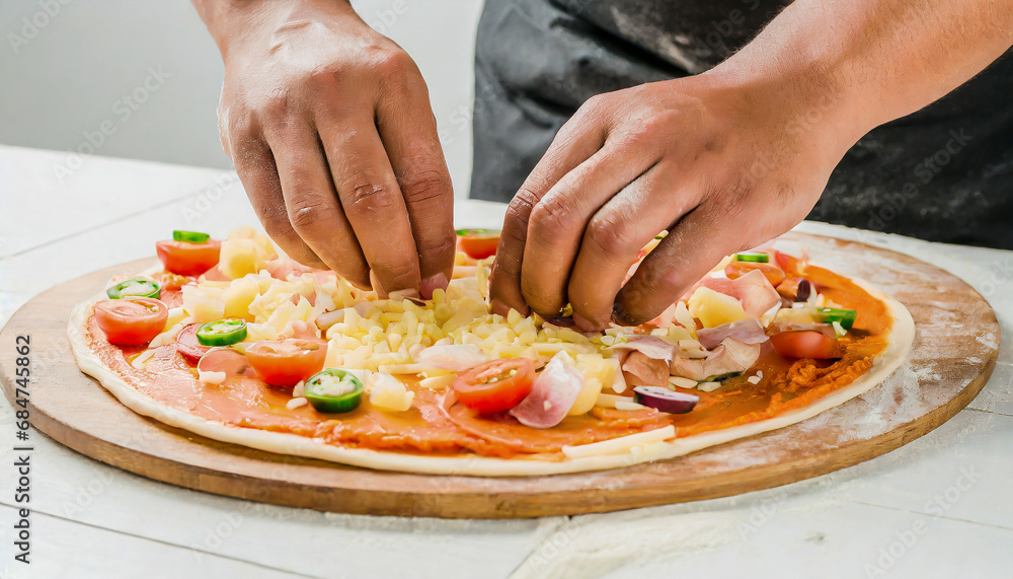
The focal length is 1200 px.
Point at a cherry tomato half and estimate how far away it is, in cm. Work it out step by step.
Pixel: (287, 360)
Endpoints: (250, 362), (326, 358)
Apparent size = sqrt((326 - 250)**2 + (362 - 358)**2) = 76 px
Physical size ~ 3.2 cm
Depth = focal length * physical size / apparent size = 1200 * 3.2 / 76 = 50.5 cm
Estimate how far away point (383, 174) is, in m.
0.514
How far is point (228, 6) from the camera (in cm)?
60.6
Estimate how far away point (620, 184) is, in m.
0.480
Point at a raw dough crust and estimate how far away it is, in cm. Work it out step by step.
Pixel: (480, 461)
Endpoints: (85, 370), (900, 364)
Apparent size = sqrt((900 - 85)**2 + (370 - 364)**2) = 815 px
Physical size ~ 31.3 cm
Depth = focal length * physical size / apparent size = 1200 * 31.3 / 815 = 46.1 cm
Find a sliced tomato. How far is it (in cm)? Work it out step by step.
Pixel: (495, 384)
Endpoints: (457, 395), (534, 373)
Apparent size = sqrt((534 - 457)**2 + (395 - 373)**2) = 80 px
Physical size ~ 3.2 cm
Depth = focal length * physical size / apparent size = 1200 * 3.2 / 80 = 48.0 cm
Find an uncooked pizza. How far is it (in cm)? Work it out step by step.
Pixel: (476, 361)
Endpoints: (75, 355), (895, 367)
Apparent size = sqrt((895 - 75)**2 + (367 - 355)**2) = 820 px
Physical size ~ 35.4 cm
Depth = focal length * physical size / apparent size = 1200 * 35.4 / 820 = 51.8 cm
